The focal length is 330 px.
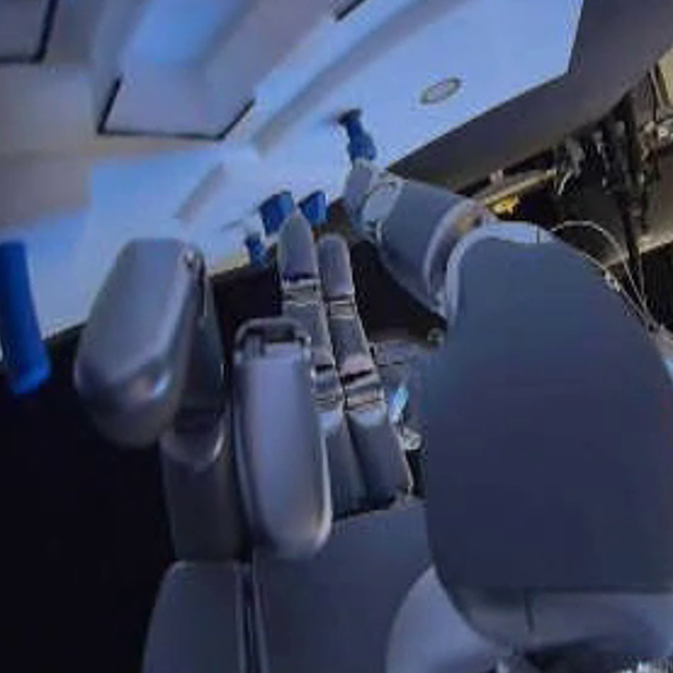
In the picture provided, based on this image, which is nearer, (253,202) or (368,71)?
(368,71)

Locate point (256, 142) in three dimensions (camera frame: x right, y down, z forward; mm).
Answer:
(-40, -70, 141)

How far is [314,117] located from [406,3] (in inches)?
2.31

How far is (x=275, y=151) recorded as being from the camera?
154mm

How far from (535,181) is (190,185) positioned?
153.8 cm

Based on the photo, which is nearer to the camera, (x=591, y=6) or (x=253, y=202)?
(x=591, y=6)

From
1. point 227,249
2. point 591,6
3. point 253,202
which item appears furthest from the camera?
point 227,249

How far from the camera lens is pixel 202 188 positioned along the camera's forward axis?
0.528 ft

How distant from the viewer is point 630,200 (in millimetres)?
415

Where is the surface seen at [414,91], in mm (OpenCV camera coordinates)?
(34, -97, 140)

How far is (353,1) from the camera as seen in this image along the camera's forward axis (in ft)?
0.20

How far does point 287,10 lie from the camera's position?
0.207 ft

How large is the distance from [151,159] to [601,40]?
0.879 ft

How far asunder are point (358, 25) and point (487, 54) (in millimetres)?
82

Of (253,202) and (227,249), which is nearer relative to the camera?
(253,202)

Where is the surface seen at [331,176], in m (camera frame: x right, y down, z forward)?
(-0.006, -0.089, 0.220)

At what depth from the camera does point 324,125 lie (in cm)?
14.4

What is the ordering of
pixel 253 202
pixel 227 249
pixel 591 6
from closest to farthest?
pixel 591 6
pixel 253 202
pixel 227 249

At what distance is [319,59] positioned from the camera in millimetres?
103

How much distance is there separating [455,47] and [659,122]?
4.718 ft

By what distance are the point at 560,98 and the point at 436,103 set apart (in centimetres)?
19.3

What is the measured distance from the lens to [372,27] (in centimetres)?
9.5

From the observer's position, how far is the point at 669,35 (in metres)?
0.12
